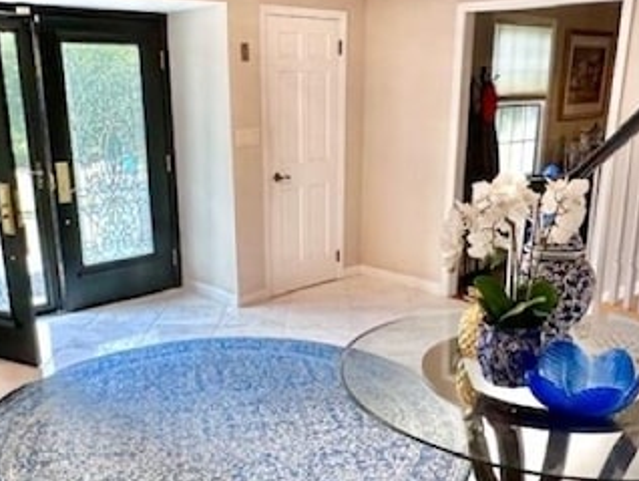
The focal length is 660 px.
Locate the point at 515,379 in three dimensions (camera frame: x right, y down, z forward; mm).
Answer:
(552, 396, 1856)

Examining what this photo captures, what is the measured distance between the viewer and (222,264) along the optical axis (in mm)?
4747

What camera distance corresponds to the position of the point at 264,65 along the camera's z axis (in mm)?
4477

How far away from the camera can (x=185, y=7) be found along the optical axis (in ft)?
14.3

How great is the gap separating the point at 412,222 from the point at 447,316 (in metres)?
2.37

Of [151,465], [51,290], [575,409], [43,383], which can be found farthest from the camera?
[51,290]

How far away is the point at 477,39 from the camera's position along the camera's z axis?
4834mm

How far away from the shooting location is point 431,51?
4.70 metres

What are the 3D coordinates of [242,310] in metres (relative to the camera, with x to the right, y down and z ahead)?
(-0.55, 0.51, 4.59)

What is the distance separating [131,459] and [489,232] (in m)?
1.78

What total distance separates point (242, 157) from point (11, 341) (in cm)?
187

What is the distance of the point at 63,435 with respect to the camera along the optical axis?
9.41 feet

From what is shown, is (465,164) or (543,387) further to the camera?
(465,164)

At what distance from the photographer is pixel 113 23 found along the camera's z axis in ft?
14.8

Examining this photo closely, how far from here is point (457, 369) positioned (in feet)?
6.90

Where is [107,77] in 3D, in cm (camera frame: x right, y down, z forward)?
(-147, -111, 456)

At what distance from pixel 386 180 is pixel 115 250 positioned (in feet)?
6.96

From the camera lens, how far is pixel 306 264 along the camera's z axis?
5079mm

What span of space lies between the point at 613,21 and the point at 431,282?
9.76ft

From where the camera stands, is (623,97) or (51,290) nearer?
(623,97)

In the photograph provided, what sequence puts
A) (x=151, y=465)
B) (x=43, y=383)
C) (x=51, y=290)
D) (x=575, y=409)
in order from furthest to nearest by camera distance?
(x=51, y=290) > (x=43, y=383) > (x=151, y=465) > (x=575, y=409)

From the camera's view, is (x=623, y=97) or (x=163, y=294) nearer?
(x=623, y=97)

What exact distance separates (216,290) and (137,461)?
2.25 meters
